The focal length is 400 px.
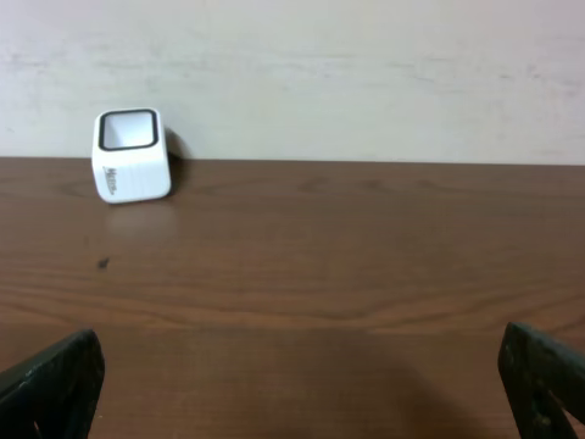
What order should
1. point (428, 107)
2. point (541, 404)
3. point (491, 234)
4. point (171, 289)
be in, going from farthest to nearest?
point (428, 107) → point (491, 234) → point (171, 289) → point (541, 404)

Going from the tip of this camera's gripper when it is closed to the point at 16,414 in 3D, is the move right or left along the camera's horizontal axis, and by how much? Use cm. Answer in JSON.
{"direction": "left", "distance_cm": 4.7}

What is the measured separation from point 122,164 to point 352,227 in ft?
0.912

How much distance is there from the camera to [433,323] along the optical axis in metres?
0.328

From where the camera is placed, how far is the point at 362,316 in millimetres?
335

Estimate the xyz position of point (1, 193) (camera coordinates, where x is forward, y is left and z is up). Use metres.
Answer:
(0.520, 0.385, 0.035)

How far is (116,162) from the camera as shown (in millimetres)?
461

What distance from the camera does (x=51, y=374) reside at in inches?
3.01

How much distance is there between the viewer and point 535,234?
0.442 metres

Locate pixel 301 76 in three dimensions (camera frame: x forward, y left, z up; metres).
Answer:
(0.548, -0.013, 0.199)

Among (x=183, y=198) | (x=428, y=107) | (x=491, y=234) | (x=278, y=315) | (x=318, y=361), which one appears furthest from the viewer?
(x=428, y=107)

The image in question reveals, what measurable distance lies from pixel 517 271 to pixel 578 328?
0.250ft

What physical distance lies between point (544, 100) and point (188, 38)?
50.5 centimetres

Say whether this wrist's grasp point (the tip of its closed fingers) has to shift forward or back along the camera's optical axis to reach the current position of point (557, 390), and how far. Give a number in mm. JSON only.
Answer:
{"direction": "back", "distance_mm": 19}

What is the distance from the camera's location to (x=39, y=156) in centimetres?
62.4

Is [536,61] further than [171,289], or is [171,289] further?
[536,61]

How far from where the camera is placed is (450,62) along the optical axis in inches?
21.02

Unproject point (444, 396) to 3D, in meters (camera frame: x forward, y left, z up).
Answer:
(0.270, -0.104, -0.122)

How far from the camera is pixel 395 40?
1.712 ft

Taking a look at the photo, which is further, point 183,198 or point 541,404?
point 183,198

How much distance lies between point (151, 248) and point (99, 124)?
0.197m

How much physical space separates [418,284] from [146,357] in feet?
0.797

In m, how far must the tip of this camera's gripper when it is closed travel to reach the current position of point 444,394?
0.223

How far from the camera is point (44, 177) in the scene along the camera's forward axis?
561 millimetres

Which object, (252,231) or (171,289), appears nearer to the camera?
(171,289)

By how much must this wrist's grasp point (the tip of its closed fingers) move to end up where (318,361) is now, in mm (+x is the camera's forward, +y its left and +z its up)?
(201, -20, -72)

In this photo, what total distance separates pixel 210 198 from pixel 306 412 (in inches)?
12.44
